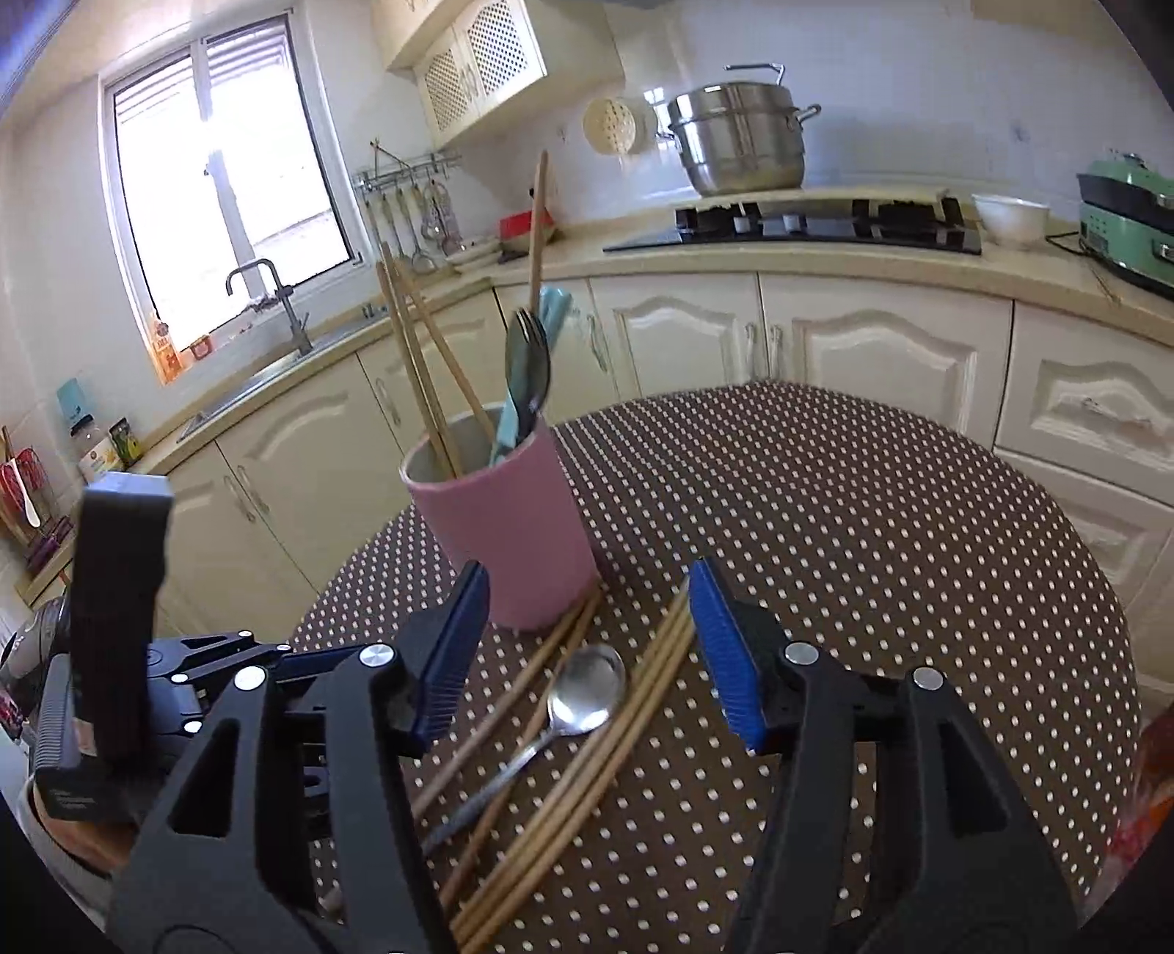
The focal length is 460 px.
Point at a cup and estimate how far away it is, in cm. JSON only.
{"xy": [511, 514], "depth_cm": 20.8}
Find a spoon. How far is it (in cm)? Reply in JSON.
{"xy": [585, 697], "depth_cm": 19.0}
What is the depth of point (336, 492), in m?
1.02
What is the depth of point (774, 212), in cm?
70.4
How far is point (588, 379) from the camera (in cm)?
111.5
